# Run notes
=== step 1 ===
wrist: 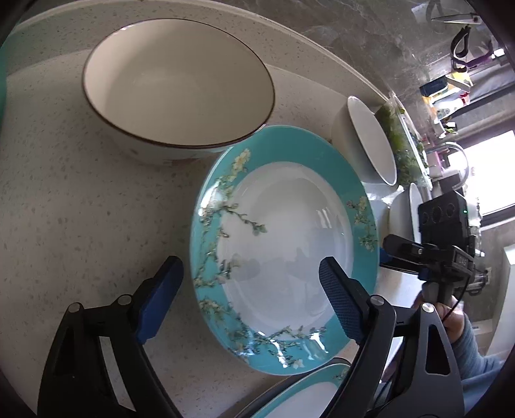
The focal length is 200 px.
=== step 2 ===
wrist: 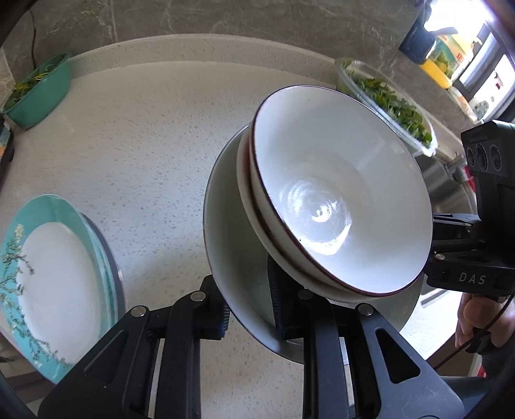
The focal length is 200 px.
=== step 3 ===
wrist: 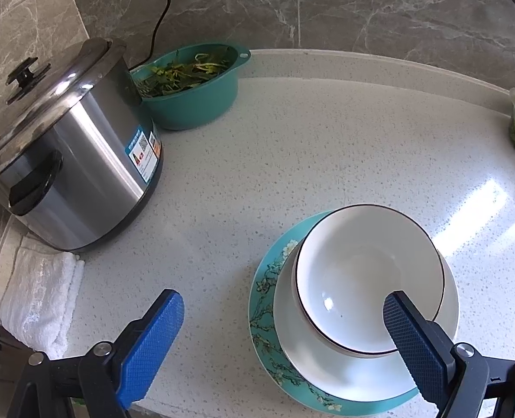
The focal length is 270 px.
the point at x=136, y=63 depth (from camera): 637 millimeters
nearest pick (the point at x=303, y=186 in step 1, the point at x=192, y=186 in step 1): the point at x=192, y=186 in step 1
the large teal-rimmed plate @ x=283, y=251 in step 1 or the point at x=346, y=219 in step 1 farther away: the point at x=346, y=219 in step 1
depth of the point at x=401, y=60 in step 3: 535 millimeters
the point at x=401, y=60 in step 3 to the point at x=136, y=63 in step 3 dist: 724 millimeters
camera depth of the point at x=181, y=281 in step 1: 98 millimeters
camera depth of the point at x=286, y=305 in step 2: 77 millimeters
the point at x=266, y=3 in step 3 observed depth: 503 millimeters
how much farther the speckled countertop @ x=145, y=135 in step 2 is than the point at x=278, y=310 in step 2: 139 millimeters
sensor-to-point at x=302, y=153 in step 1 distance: 159 millimeters
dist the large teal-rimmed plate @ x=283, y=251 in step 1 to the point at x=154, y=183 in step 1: 102 millimeters
